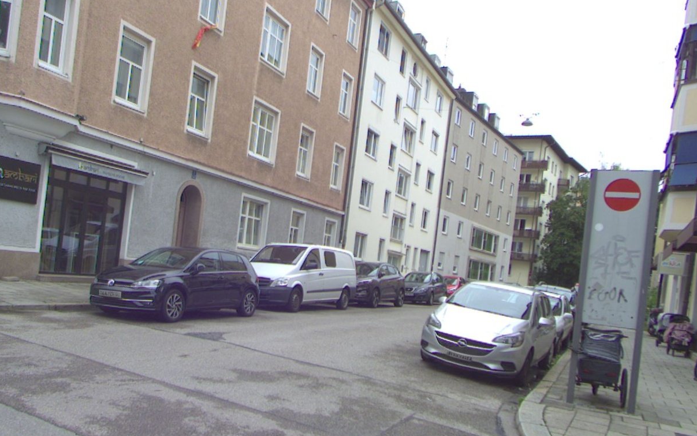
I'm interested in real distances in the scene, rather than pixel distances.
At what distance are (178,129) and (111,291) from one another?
8.38 m

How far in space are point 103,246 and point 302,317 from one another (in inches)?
240

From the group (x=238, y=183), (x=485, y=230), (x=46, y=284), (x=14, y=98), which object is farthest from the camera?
(x=485, y=230)

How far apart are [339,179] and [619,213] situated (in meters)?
21.2

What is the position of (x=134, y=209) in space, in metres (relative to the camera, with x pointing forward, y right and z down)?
(15.72, -6.11, -0.24)

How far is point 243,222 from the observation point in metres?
21.2

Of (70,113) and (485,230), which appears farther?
(485,230)

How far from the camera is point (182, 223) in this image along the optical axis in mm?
18590

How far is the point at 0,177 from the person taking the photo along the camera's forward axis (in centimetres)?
1185

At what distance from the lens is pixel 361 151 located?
30286 millimetres

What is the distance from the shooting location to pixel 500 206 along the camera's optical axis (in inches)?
2297

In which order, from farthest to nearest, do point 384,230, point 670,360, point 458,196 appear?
point 458,196 > point 384,230 > point 670,360

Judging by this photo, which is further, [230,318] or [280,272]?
[280,272]

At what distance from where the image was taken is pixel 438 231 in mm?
44588

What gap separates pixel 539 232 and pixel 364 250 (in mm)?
45860

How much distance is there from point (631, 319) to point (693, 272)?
11.9m

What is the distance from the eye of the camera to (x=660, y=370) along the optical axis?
1229 cm

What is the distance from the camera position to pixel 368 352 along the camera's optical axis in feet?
31.9

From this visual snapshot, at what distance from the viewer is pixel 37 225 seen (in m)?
12.8

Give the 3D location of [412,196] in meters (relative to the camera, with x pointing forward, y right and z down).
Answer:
(38.45, 4.04, -1.32)

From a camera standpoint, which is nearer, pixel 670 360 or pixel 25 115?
pixel 25 115

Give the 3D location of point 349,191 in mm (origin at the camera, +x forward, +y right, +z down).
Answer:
(29208, -51, -1256)

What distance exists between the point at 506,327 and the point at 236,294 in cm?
573
